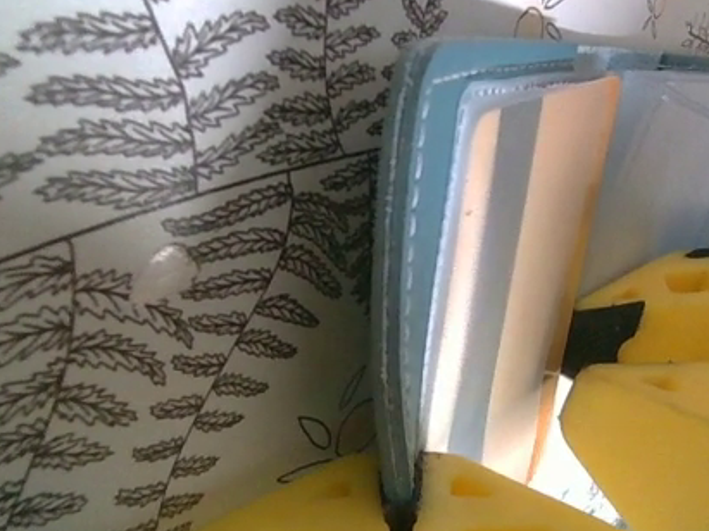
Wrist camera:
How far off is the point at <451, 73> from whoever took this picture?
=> About 73mm.
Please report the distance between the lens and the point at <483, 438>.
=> I'd estimate 113mm.
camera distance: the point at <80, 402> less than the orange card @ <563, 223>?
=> yes
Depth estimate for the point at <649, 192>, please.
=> Approximately 142mm.
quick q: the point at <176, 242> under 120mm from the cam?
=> yes
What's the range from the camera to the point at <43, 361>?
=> 62mm.
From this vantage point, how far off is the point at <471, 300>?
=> Depth: 91mm.
